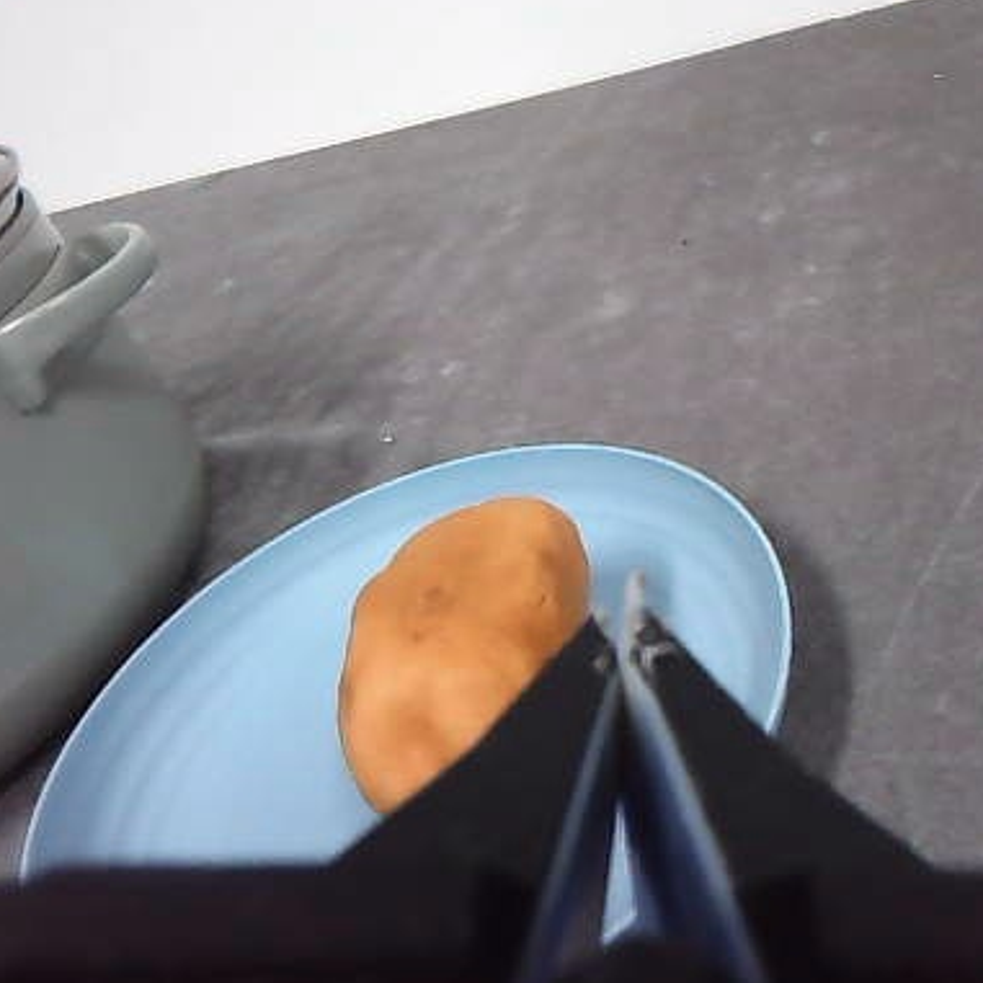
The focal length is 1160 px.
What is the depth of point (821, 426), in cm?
37.8
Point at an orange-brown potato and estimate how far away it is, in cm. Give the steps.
Pixel: (481, 594)
Edges: (343, 748), (561, 511)
Span in pixels = √((561 - 343)² + (748 - 511)²) = 322 px
Real span ≈ 7.9 cm
Distance from the camera = focal length × real span / span in pixels = 1160 × 7.9 / 322 = 28.5 cm
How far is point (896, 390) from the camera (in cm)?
38.1
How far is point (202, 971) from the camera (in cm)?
5.2
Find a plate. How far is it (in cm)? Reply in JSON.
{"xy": [205, 757], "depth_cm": 32.1}
